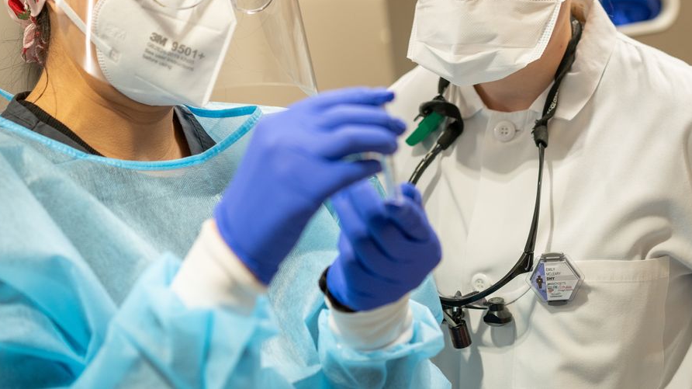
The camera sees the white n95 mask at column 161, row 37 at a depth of 118.3 cm.
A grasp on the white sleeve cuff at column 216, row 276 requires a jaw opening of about 7.0 cm.
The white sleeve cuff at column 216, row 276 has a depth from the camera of 105.8 cm.
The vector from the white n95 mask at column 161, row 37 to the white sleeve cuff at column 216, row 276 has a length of 24.4 cm.
